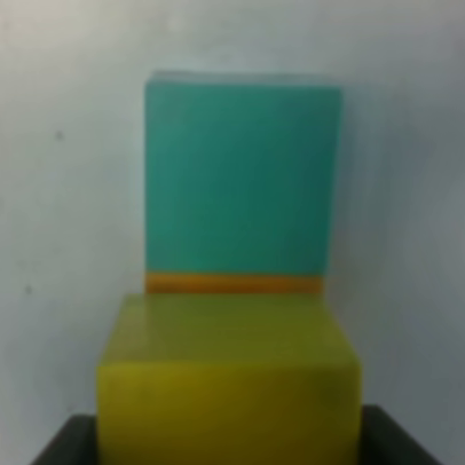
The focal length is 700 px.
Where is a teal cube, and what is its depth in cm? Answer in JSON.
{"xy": [239, 172], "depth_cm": 16.2}
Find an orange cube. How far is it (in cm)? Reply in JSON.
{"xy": [233, 282], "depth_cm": 17.0}
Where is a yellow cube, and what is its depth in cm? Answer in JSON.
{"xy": [228, 434], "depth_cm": 12.9}
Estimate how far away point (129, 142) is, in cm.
17.5
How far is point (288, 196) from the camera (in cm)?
16.5
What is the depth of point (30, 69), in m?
0.168
